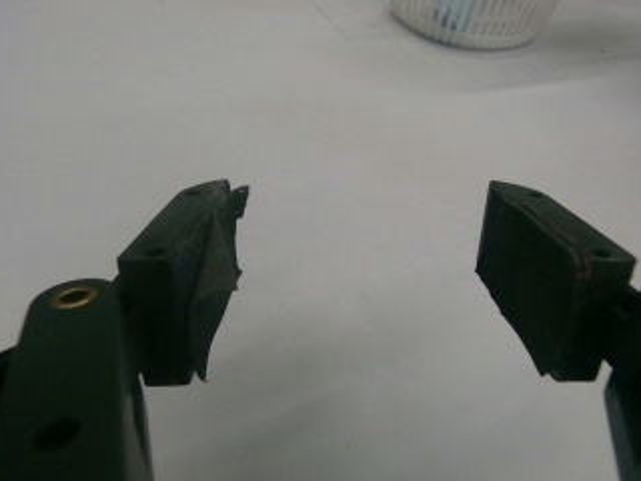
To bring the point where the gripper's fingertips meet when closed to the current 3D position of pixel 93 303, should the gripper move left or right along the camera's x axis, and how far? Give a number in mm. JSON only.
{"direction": "left", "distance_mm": 46}

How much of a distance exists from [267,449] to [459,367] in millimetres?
70

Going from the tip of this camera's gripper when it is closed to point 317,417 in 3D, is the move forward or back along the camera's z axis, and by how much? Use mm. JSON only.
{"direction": "forward", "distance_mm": 26}

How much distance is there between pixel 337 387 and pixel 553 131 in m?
0.213

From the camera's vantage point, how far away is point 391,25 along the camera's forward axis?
0.327 metres

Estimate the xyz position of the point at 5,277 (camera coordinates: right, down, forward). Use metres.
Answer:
(-0.108, 0.013, 0.152)

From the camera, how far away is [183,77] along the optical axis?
0.245 m

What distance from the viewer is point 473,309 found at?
0.166m

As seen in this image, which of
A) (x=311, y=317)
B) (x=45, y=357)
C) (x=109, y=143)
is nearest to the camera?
(x=45, y=357)

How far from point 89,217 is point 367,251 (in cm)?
11.1

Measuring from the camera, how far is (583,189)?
0.224 m

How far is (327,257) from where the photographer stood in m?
0.174

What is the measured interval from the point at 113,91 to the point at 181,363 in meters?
0.197

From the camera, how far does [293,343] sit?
0.487 feet

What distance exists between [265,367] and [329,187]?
91 millimetres

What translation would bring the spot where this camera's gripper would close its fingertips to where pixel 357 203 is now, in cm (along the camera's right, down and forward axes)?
(0.8, -1.2, 8.9)

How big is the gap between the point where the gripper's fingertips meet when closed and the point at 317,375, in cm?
6.1

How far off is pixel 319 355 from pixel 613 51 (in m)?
0.375

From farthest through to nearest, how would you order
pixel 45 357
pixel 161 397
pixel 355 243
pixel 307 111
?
pixel 307 111
pixel 355 243
pixel 161 397
pixel 45 357

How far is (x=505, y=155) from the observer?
0.772ft

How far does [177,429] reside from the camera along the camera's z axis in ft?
0.416

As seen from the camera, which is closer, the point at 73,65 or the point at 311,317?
the point at 311,317

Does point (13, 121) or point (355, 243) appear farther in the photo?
point (13, 121)

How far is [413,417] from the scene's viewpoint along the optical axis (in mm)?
136

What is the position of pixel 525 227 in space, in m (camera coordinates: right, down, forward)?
(0.043, -0.003, 0.090)

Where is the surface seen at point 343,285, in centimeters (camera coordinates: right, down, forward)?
(0.9, 1.7, 16.6)

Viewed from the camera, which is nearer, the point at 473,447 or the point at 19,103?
the point at 473,447
